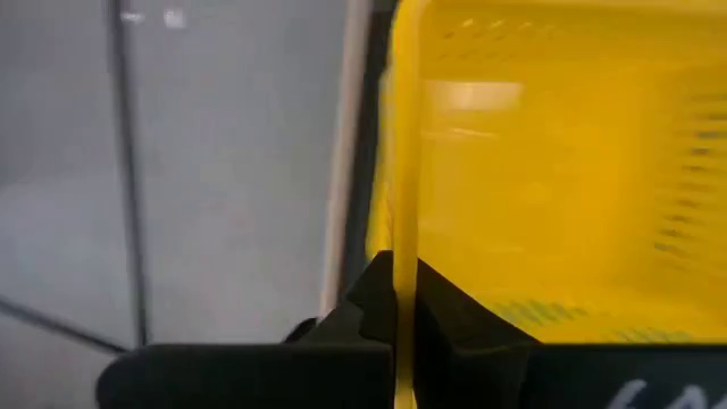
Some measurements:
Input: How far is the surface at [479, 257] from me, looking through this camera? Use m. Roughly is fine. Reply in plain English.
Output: The surface at [479, 257] sits 0.19 m from the camera.
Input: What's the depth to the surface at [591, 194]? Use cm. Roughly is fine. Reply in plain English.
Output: The z-distance from the camera to the surface at [591, 194] is 18 cm.
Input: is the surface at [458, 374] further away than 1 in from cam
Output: Yes
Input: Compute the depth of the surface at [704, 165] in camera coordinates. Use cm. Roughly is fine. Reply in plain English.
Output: The camera sees the surface at [704, 165] at a depth of 17 cm.
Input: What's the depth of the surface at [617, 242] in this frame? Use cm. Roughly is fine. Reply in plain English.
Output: The surface at [617, 242] has a depth from the camera of 19 cm.
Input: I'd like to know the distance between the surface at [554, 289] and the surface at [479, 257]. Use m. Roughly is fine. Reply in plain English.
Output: distance from the surface at [554, 289] to the surface at [479, 257] is roughly 0.04 m
